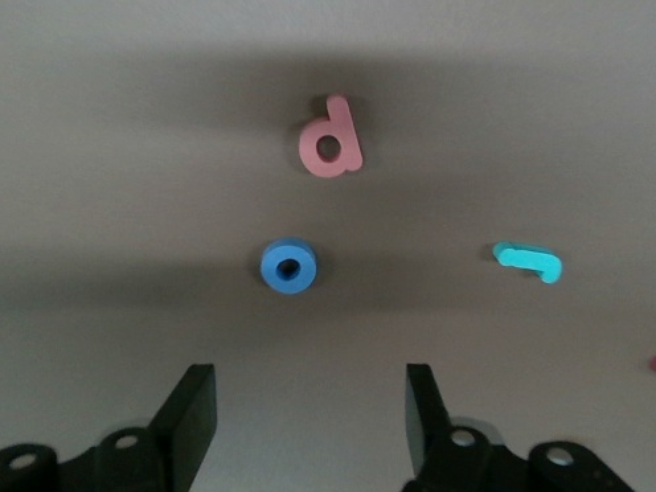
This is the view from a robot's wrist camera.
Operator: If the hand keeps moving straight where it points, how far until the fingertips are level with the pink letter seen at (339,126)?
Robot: 56 millimetres along the approach axis.
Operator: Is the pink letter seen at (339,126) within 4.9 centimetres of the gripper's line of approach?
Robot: No
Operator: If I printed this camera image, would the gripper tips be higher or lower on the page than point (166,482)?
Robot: The gripper tips are higher in the camera image.
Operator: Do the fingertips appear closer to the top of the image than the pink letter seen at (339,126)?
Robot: No.
